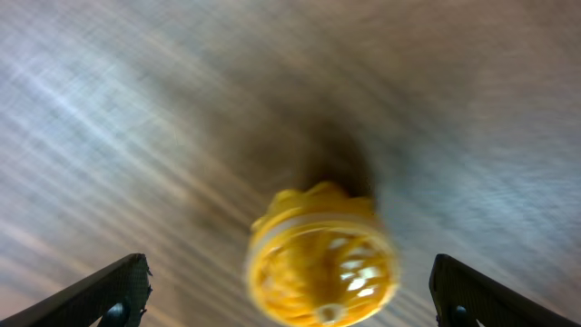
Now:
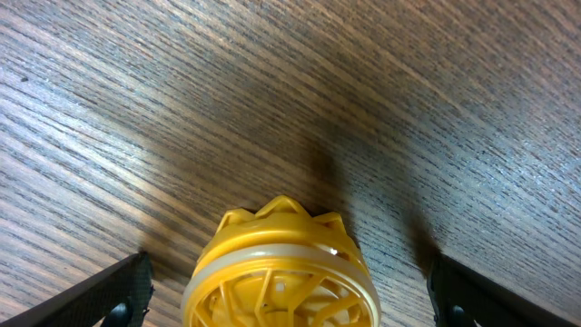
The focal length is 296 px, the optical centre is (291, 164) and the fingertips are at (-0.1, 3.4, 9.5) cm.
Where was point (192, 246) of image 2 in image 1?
[234, 210]
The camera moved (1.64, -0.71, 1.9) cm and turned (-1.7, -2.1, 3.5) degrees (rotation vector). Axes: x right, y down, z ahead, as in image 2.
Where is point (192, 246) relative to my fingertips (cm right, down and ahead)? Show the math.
Match in image 1: (234, 210)
Lens distortion: small
With the camera's turn undone = (234, 210) rotated by (1.7, 2.1, -3.5) degrees = (248, 204)
Shift in x = 248 - 192 = 56 px
Pixels from centre = 248 - 291 = -43 px
Depth = (focal length * move right - pixels from centre * move ahead) / shift = (296 * 1.64 - (-43) * 1.9) / 56 = (485.44 - (-81.7)) / 56 = 567.14 / 56 = 10.1 cm
Right of the camera = (x - centre x) * depth / focal length = (192 - 291) * 10.1 / 296 = -3.4 cm
Down from the camera = (y - centre y) * depth / focal length = (246 - 164) * 10.1 / 296 = 2.8 cm
Offset = (right, down, depth) - fingertips = (-3.4, 2.8, 10.1) - (-0.1, 3.4, 9.5) = (-3.3, -0.6, 0.6) cm
Between the fingers? maybe
